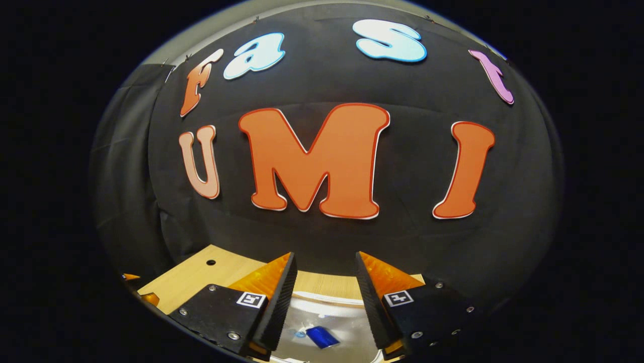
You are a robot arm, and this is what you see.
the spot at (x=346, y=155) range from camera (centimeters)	32.3
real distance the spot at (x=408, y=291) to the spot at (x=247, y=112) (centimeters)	45.0
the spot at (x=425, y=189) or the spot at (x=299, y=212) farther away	spot at (x=299, y=212)
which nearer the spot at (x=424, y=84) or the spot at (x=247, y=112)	spot at (x=424, y=84)
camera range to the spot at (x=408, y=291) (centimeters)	6.1
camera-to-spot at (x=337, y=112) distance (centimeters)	29.3
